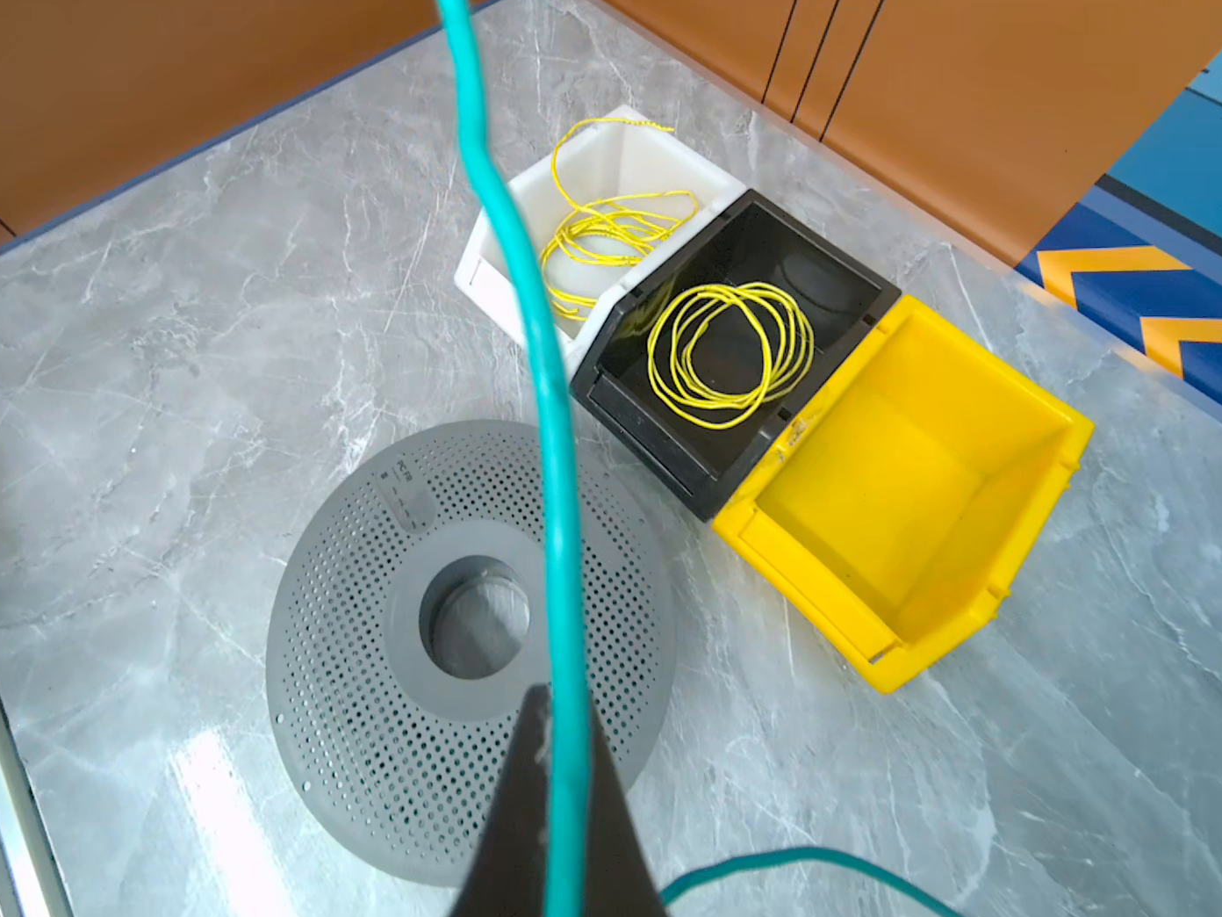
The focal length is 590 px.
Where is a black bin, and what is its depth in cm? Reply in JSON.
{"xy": [756, 245], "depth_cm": 43.1}
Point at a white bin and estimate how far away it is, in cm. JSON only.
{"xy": [615, 161], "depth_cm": 48.2}
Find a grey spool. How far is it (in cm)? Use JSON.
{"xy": [411, 588], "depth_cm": 29.9}
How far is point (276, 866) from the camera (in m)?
0.299
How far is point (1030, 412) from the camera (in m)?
0.346
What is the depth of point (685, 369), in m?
0.429
